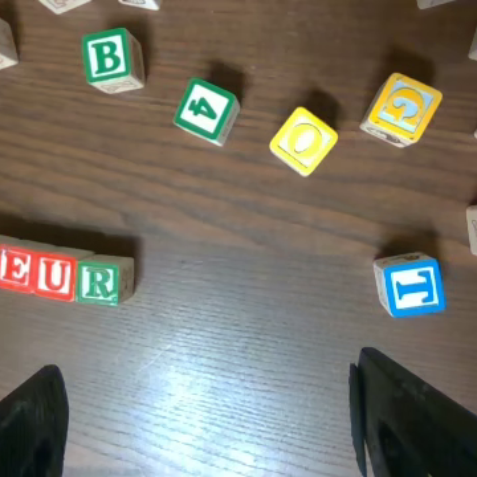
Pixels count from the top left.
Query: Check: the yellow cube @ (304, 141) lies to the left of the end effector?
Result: Nope
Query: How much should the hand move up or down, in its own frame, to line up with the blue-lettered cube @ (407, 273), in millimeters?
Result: Shift 50 millimeters down.
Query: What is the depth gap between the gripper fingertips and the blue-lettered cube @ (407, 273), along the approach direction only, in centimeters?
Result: Close to 14 centimeters.
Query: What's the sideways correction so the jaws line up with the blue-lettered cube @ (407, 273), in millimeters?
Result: Approximately 118 millimeters to the right.
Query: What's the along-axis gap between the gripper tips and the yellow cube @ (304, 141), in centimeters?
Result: That'd be 18 centimeters.
